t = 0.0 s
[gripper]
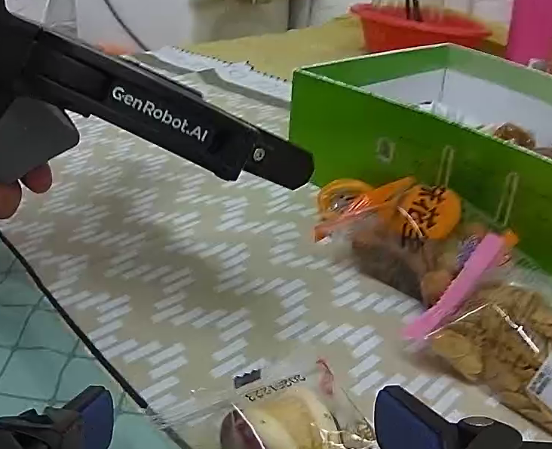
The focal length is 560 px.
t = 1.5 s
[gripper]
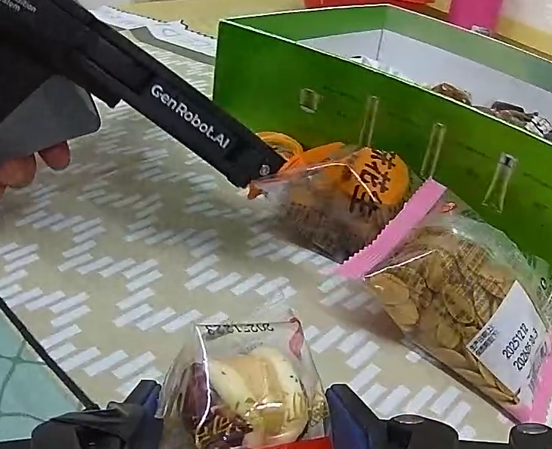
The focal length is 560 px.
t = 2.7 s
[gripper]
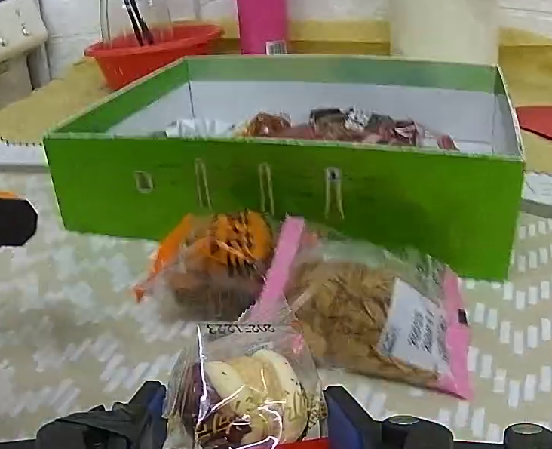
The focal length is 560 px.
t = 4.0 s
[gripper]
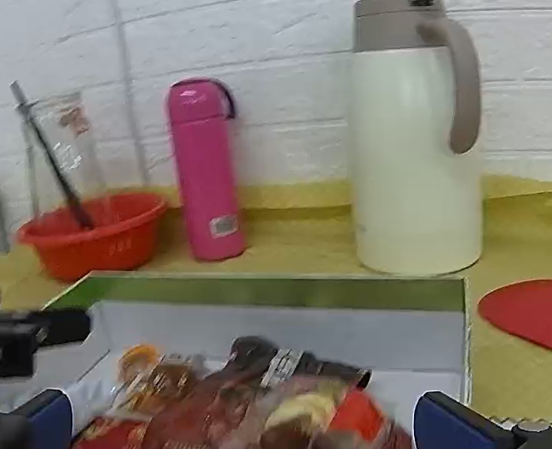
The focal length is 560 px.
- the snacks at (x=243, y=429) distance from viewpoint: 10.7 inches
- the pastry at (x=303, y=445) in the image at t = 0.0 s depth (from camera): 6.0 inches
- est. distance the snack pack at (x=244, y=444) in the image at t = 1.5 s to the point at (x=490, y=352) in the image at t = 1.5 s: 4.1 inches
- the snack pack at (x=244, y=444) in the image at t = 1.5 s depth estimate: 4.5 inches
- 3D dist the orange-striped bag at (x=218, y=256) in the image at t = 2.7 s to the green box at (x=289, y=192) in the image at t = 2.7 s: 2.4 inches
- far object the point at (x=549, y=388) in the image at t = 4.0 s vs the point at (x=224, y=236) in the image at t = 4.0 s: the point at (x=224, y=236) in the image at t = 4.0 s
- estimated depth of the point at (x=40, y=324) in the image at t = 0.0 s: 8.9 inches
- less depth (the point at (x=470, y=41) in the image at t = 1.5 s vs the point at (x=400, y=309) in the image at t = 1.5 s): the point at (x=400, y=309) in the image at t = 1.5 s
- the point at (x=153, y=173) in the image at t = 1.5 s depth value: 11.6 inches
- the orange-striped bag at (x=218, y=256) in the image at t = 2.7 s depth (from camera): 9.9 inches
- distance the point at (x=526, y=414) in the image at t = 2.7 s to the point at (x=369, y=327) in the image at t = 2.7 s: 3.0 inches
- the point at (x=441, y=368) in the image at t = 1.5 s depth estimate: 7.9 inches
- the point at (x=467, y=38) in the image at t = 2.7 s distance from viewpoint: 22.7 inches
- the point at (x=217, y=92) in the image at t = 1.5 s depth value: 13.4 inches
